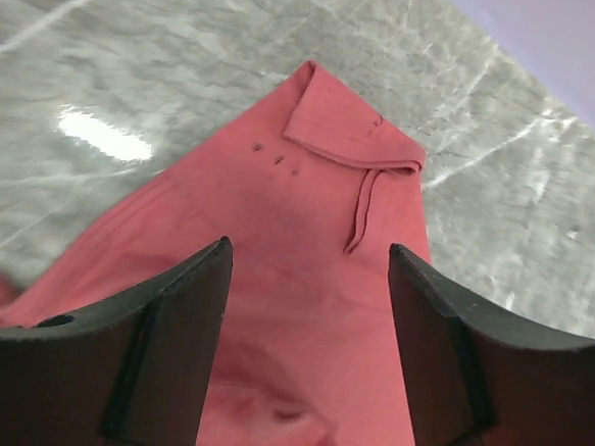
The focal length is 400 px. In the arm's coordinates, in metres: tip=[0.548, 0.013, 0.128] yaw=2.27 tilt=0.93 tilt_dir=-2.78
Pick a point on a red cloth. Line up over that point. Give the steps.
Red cloth: at (309, 181)
Going straight down, the gripper lands at: (246, 227)
Gap right in the picture ≈ 0.041 m
Gap up in the picture ≈ 0.030 m
Picture right, in the arm's axes = (cos(yaw), sin(yaw)) = (cos(2.27), sin(2.27)) = (-0.644, 0.765)
Picture up, in the arm's axes = (-sin(yaw), cos(yaw)) = (-0.765, -0.644)
Move = gap right · picture right + gap up · picture up = 0.041 · (-0.644, 0.765) + 0.030 · (-0.765, -0.644) = (-0.049, 0.012) m
New position = tip + move = (0.548, 0.013) + (-0.049, 0.012) = (0.499, 0.025) m
Length of the move = √((-0.049)² + 0.012²) = 0.050 m
Already lined up (within 0.02 m)? 0.050 ≥ 0.02, so no
